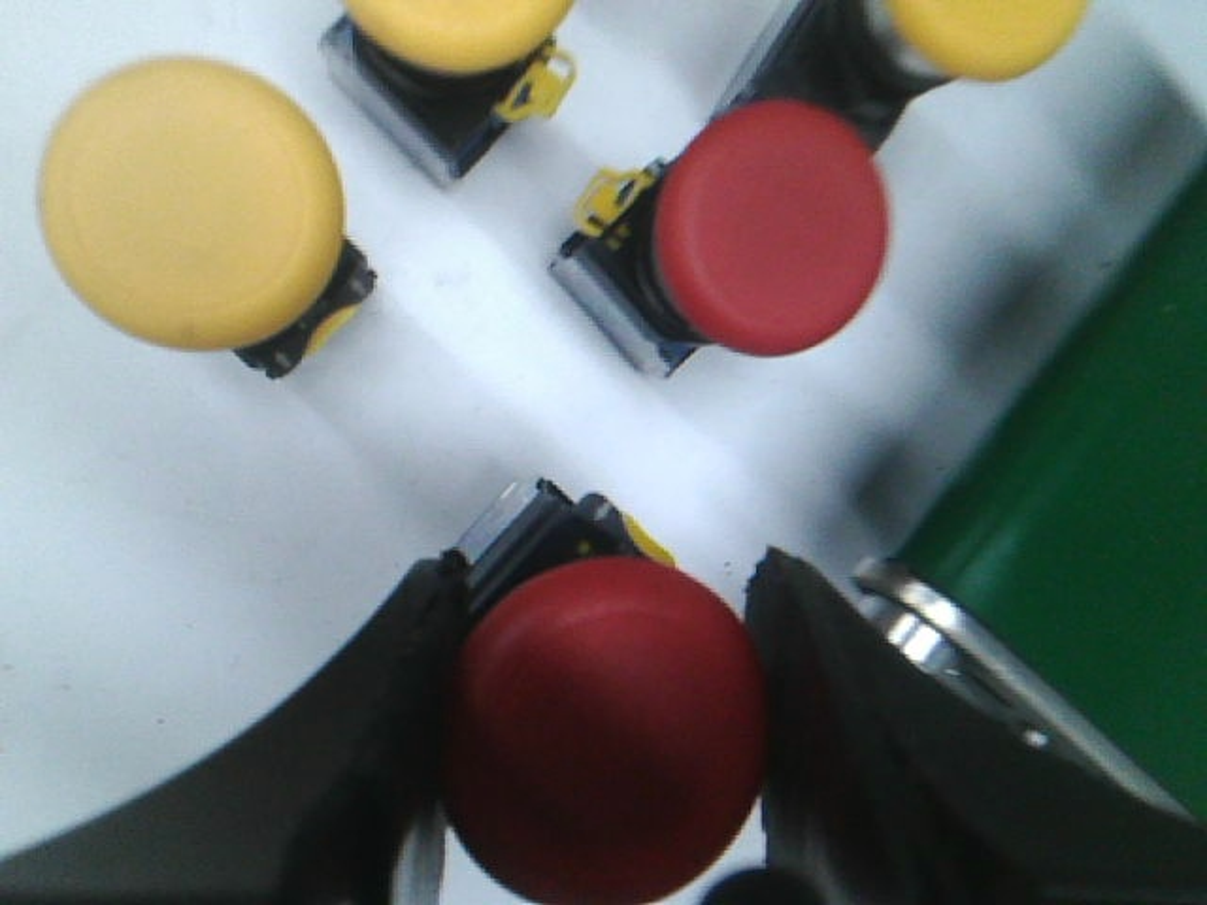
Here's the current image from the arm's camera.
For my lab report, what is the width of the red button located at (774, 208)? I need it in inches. Close to 1.4 inches.
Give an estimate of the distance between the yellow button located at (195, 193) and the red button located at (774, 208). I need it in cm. They're about 8.1 centimetres apart.
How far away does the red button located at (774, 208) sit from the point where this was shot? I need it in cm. Looks like 14.0 centimetres.
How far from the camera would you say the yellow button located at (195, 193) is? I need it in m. Looks like 0.123 metres.
